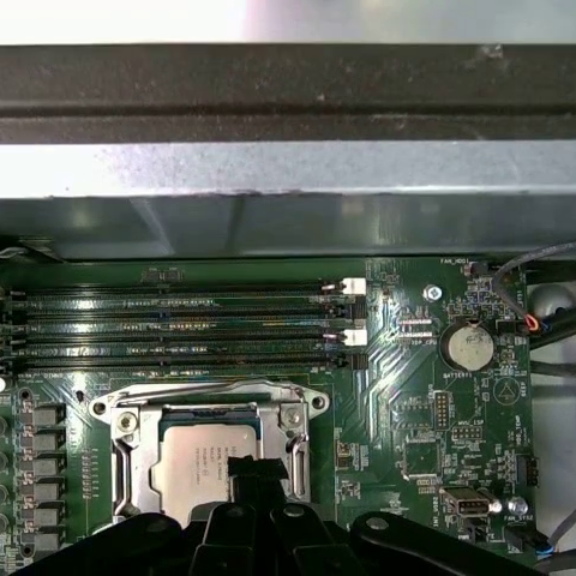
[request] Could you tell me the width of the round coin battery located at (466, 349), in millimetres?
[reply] roughly 24 mm
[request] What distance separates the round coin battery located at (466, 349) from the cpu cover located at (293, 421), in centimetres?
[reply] That's roughly 8 cm.
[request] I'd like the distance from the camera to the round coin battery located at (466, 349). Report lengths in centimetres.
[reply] 20 cm from the camera.
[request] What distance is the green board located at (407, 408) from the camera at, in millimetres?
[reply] Around 207 mm.
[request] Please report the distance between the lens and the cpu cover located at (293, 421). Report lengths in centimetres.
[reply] Somewhere near 20 cm.
